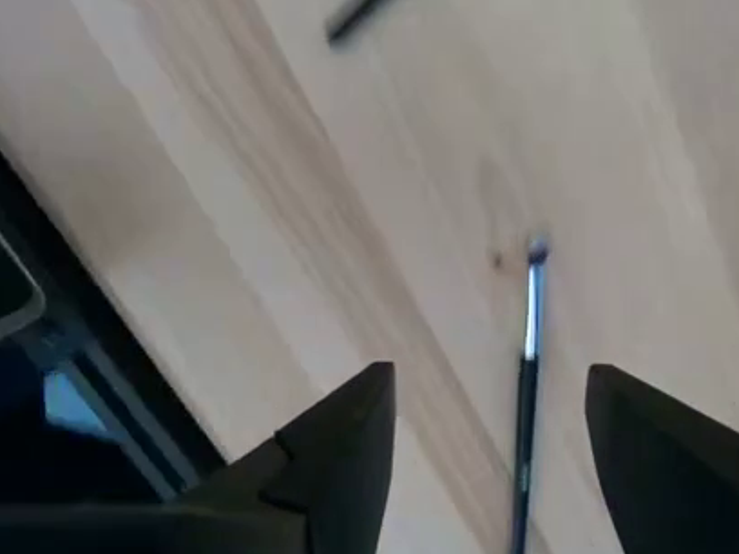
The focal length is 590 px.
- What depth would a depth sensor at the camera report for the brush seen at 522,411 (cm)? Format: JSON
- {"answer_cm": 19.6}
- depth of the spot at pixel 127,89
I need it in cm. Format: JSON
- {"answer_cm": 18.1}
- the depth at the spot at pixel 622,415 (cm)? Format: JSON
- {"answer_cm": 8.4}
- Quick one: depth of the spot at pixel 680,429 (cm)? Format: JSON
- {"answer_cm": 7.3}
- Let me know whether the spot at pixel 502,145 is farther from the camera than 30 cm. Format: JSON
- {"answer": false}
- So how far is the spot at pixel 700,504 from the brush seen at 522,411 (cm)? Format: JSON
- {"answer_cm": 13.5}
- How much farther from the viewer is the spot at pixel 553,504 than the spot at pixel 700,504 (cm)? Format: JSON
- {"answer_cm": 14.6}
